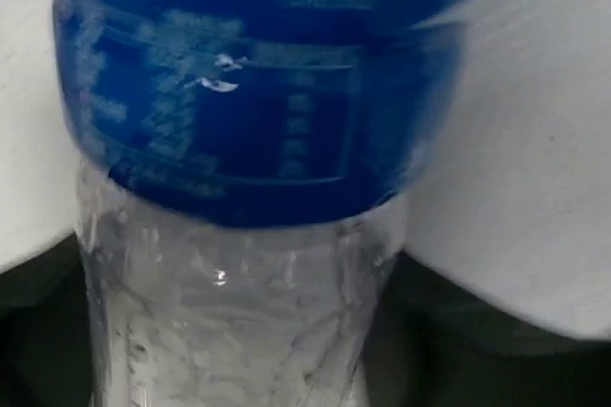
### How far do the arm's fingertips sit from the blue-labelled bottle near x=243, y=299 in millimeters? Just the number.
37

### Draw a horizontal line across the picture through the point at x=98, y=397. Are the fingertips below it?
no

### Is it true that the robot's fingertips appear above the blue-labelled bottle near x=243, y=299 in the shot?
yes

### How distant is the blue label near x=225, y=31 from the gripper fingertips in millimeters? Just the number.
70

